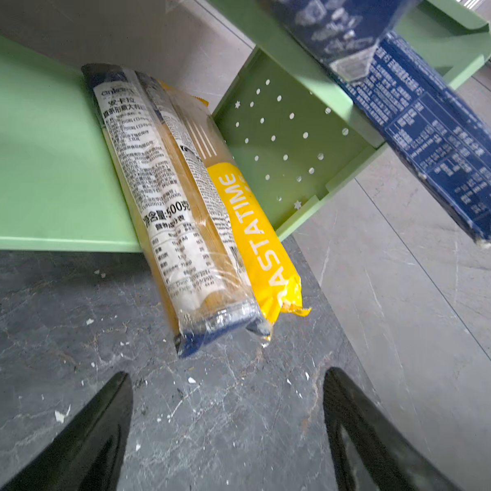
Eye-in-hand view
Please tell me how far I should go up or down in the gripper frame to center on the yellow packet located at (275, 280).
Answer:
39mm down
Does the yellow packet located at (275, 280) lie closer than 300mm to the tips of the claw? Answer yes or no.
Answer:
yes
